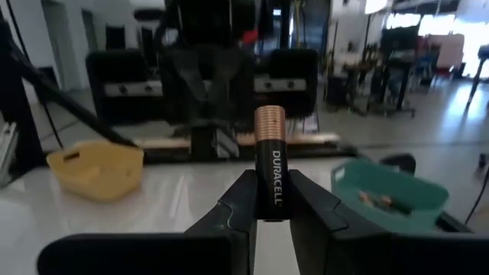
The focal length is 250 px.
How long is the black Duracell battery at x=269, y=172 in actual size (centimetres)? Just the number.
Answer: 4.9
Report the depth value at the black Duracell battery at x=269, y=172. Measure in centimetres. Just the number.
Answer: 10.0
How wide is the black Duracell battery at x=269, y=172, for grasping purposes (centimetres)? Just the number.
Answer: 1.3
